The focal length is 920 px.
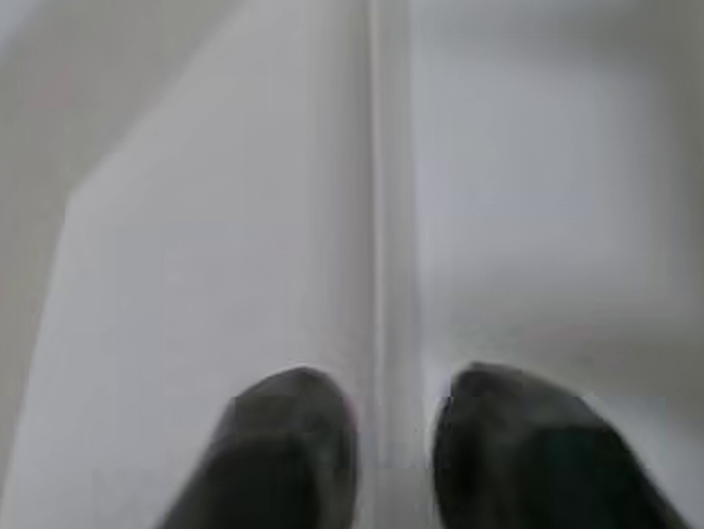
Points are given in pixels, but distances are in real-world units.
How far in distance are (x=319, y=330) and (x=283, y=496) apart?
2.59 inches

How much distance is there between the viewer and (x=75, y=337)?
0.467 ft

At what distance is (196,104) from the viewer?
0.544ft

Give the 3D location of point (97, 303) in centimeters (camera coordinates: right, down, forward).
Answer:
(-4.1, 0.6, 14.6)

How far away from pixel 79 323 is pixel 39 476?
26mm

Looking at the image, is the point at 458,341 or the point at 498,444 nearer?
the point at 498,444

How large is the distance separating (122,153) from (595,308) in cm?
8.4

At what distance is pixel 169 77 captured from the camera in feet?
0.557

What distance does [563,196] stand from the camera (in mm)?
140

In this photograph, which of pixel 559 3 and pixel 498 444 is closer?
pixel 498 444

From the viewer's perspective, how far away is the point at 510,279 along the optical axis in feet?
0.437

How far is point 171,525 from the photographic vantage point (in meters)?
0.071

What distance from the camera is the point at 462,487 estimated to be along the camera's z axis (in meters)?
0.085

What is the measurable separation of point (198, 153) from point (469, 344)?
0.062 m

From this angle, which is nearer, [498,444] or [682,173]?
[498,444]

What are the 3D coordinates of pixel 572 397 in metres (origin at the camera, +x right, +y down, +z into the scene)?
(0.020, 0.012, 0.083)

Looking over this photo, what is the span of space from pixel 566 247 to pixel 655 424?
3.0cm

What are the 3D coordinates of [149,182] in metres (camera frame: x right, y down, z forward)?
(-0.035, -0.014, 0.158)

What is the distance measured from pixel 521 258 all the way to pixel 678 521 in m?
0.070

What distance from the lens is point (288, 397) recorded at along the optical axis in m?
0.088

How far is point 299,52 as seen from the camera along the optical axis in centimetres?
16.9
